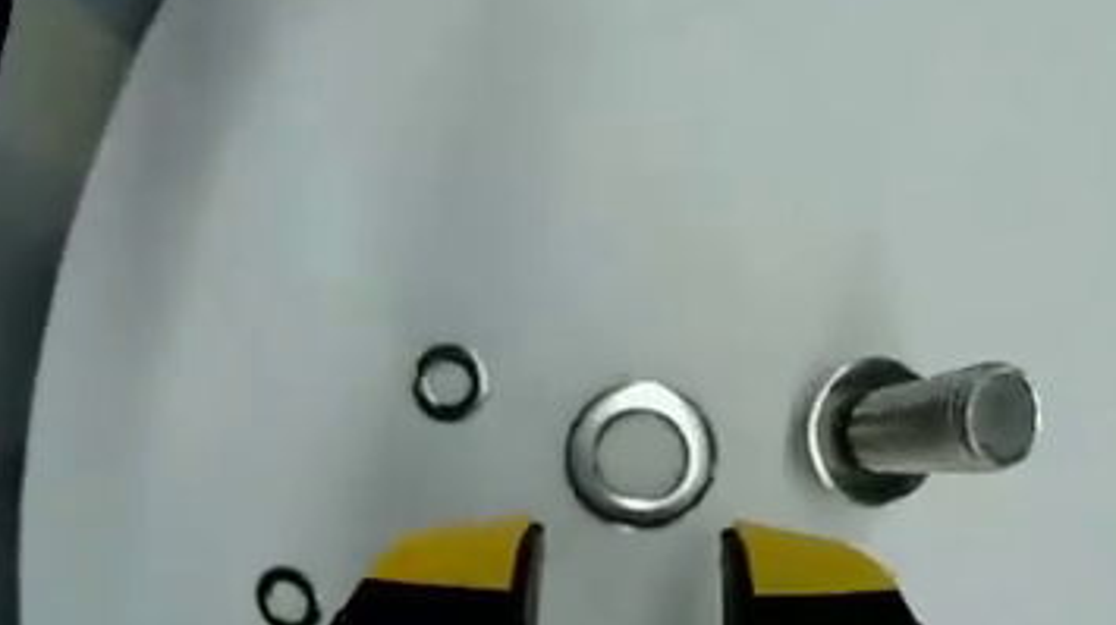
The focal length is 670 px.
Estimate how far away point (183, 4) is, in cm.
19.4
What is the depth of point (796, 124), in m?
0.182
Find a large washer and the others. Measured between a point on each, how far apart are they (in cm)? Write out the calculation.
Large washer: pixel (642, 450), depth ≈ 15.3 cm
Others: pixel (447, 384), depth ≈ 15.7 cm
Offset in the image plane ≈ 5.0 cm
Depth offset = 15.7 − 15.3 = 0.4 cm
Distance = √(offset in the image plane² + depth offset²) = √(5.0² + 0.4²) = 5.0 cm
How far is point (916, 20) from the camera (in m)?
0.196
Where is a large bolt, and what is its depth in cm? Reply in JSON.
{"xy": [925, 425], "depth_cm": 10.3}
